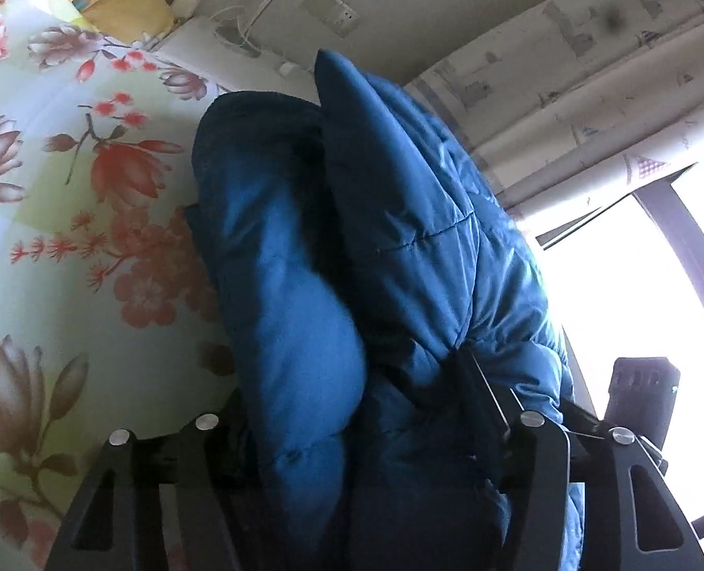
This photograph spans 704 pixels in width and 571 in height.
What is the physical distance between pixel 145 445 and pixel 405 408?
8.1 centimetres

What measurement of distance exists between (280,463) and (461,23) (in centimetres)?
114.0

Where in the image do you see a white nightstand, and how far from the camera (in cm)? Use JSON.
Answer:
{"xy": [203, 48], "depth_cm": 50.7}

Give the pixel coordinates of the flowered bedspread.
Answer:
[62, 226]

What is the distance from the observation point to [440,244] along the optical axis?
0.325ft

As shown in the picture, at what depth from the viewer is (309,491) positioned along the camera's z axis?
7.2 centimetres

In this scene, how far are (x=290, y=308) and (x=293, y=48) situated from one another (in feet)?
3.229

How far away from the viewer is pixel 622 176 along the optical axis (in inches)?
14.68

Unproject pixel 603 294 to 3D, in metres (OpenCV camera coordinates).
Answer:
(0.748, 0.032, 0.749)

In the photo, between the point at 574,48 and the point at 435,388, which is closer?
the point at 435,388

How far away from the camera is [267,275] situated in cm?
8.4

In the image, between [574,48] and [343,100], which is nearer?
[343,100]

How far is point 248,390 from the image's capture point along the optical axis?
0.253ft

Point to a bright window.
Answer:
(690, 299)

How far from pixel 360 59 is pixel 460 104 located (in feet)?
1.246

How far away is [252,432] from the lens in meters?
0.077

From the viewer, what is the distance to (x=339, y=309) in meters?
0.097

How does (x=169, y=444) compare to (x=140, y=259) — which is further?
(x=140, y=259)

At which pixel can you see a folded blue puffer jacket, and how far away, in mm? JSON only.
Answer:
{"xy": [376, 257], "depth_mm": 97}

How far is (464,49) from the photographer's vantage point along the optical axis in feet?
2.093

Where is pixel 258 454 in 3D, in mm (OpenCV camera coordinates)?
(-25, 44, 74)
